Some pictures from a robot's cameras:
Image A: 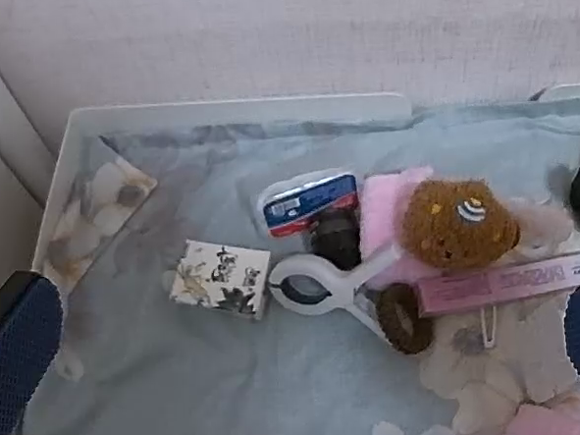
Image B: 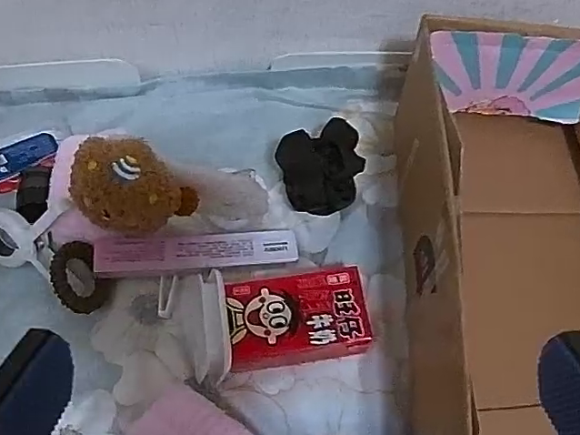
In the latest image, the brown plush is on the left.
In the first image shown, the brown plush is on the right.
